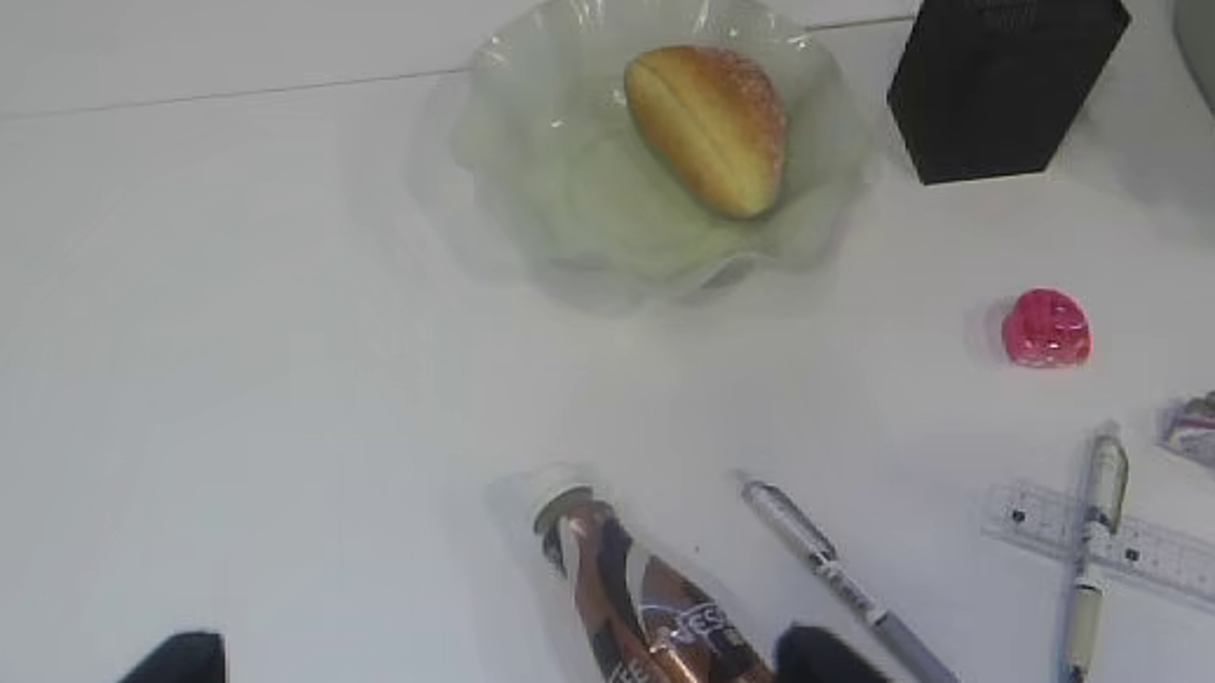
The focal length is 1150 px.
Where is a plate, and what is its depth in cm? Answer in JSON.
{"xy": [564, 170], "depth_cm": 65.9}
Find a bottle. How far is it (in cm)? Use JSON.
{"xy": [690, 681], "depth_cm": 45.2}
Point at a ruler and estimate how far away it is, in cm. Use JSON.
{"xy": [1033, 517], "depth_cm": 53.7}
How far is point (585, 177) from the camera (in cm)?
65.5
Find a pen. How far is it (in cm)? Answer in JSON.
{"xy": [772, 505], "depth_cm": 54.1}
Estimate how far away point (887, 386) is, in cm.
58.1
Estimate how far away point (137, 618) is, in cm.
53.3
